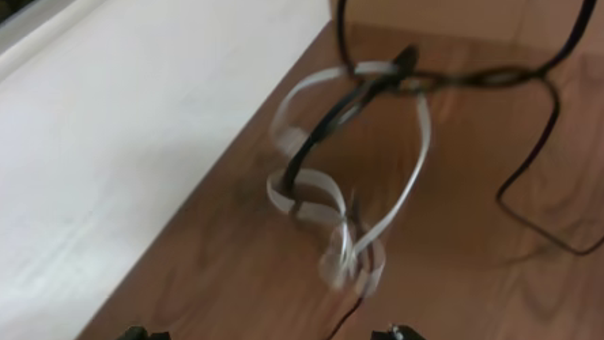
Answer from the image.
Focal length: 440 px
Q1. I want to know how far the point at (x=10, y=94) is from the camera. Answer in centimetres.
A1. Maybe 45.2 cm.

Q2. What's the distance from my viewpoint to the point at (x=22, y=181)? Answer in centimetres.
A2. It's 48.7 cm away.

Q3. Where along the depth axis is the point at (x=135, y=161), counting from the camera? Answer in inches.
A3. It's roughly 25.1 in from the lens.

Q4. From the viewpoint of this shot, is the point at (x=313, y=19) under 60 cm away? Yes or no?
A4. no

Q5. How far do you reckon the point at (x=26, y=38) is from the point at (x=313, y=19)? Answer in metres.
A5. It's about 0.675 m.

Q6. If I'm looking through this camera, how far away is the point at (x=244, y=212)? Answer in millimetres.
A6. Depth: 736 mm.

